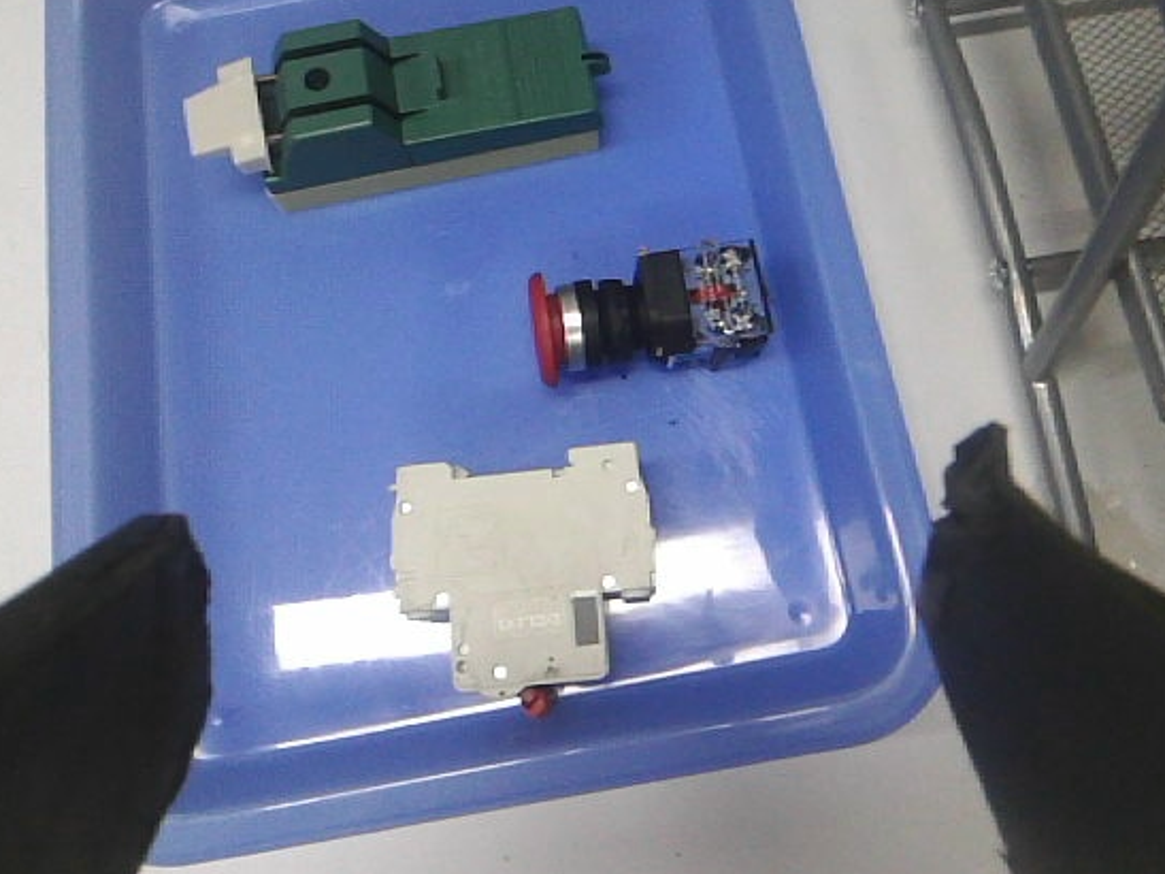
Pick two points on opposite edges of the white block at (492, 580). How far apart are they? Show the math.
Actual size ≈ 7.5 cm
Endpoints: (394, 591), (654, 563)
Apparent size = sqrt((654 - 394)^2 + (591 - 563)^2) = 262 px
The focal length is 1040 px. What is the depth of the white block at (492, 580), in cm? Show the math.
Depth = focal length * actual size / apparent size = 1040 * 7.5 / 262 = 29.8 cm
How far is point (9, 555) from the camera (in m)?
0.353
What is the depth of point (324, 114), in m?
0.337
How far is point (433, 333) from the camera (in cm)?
36.3
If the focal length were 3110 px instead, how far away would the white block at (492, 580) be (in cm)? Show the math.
Depth = focal length * actual size / apparent size = 3110 * 7.5 / 262 = 89.0 cm
